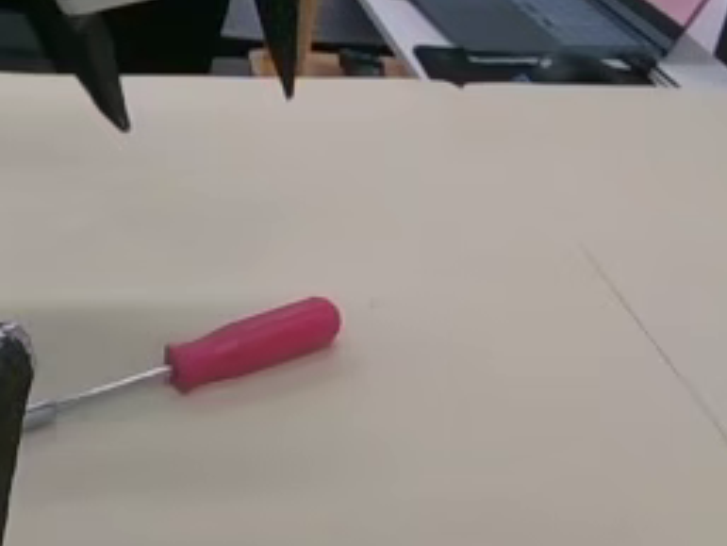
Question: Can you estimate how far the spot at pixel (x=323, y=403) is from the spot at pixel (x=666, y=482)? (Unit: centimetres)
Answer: 15 centimetres

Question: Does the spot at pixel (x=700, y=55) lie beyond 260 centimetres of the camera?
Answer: No

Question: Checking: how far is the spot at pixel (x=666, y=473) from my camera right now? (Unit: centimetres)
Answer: 48 centimetres

